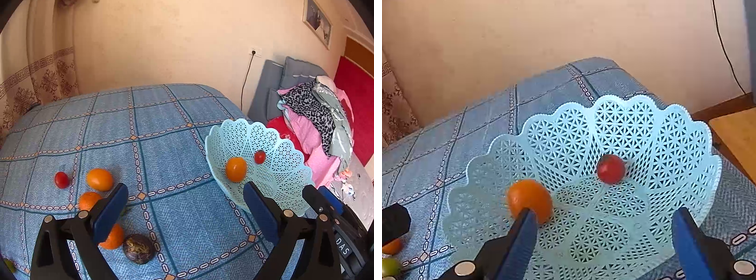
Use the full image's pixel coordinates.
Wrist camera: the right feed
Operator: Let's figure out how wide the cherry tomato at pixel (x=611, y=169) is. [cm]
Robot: About 2.8cm
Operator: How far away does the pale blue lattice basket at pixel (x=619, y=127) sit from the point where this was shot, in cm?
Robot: About 28.5cm
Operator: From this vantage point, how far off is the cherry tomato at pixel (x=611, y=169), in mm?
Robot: About 255mm
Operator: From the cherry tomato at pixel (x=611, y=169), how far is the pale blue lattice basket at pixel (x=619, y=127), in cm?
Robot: About 5.1cm
